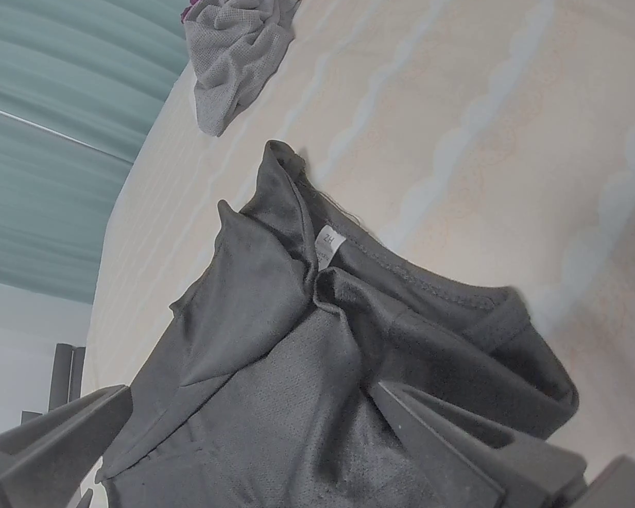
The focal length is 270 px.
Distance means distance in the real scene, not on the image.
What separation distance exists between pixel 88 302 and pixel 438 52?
2840 mm

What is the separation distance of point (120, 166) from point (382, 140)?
171.8cm

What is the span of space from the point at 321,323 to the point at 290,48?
1.023 ft

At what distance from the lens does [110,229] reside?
98.5 cm

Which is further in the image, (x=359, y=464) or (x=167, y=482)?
(x=167, y=482)

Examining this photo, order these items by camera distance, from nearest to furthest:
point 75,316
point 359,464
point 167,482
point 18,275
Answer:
point 359,464
point 167,482
point 18,275
point 75,316

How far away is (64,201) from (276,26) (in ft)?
6.076

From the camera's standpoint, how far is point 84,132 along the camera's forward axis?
1.044 meters

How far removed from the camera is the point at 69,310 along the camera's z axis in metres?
1.700

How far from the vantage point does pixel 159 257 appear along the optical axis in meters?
0.368

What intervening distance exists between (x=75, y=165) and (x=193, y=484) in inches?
70.82

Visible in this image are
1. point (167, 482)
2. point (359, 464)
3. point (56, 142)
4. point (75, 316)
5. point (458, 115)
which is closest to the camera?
point (359, 464)

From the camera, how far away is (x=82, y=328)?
1.727m

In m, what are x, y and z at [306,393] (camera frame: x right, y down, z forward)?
(-0.003, 0.070, 0.127)

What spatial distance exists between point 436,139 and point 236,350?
17.5cm

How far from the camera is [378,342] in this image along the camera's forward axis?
121 millimetres

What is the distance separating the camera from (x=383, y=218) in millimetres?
150

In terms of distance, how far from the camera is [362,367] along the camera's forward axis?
0.118 m

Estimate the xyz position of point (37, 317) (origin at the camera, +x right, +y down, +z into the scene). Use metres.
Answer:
(-2.341, 0.560, 1.433)

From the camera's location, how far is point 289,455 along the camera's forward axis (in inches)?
4.69

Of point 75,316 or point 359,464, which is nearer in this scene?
point 359,464

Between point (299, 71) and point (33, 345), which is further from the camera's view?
point (33, 345)

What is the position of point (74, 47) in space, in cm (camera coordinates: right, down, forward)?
(-111.0, -106.4, 74.3)
